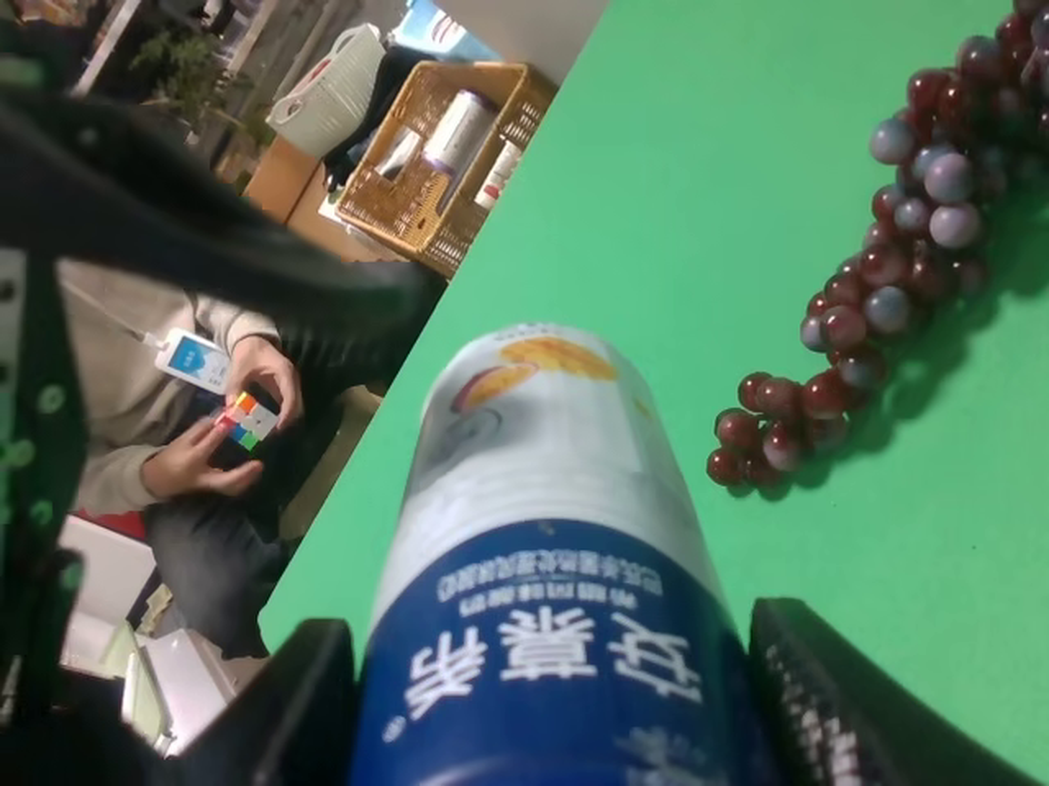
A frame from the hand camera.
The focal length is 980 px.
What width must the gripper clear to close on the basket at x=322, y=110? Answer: 9.4 cm
